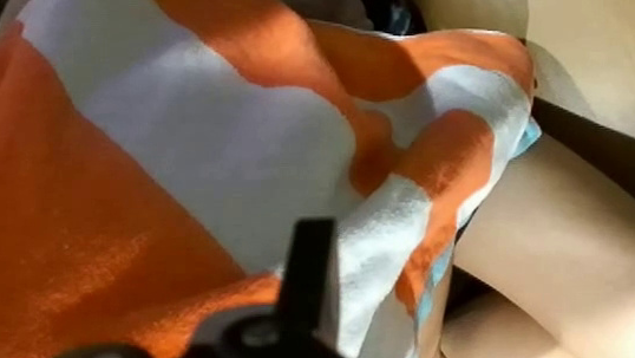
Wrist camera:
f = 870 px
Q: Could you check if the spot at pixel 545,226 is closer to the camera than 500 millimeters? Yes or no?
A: No.
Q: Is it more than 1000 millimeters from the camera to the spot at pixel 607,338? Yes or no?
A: No.
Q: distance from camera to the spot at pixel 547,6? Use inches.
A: Roughly 29.3 inches.
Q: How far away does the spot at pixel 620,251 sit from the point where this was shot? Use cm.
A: Roughly 67.4 centimeters.
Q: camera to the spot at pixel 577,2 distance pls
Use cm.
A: Roughly 73.8 centimeters.
